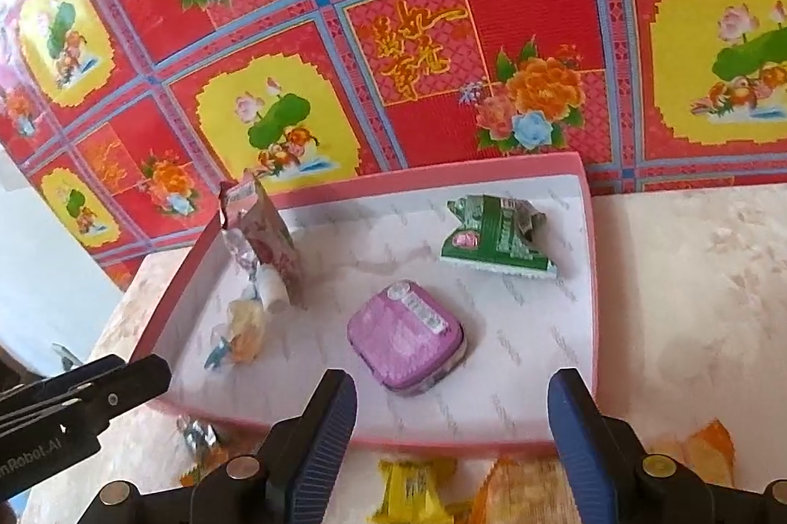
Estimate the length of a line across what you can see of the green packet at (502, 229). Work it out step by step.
True size ~ 3.8 cm
Endpoints: (497, 271), (507, 198)
Size in the image = sqrt((507 - 497)**2 + (271 - 198)**2) = 74 px
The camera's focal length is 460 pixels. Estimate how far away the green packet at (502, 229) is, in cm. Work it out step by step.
Distance from the camera = focal length * true size / size in the image = 460 * 3.8 / 74 = 23.6 cm
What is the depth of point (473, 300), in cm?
24.1
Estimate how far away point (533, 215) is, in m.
0.253
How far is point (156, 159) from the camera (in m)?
0.302
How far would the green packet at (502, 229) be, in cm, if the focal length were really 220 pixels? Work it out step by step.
Distance from the camera = focal length * true size / size in the image = 220 * 3.8 / 74 = 11.3 cm
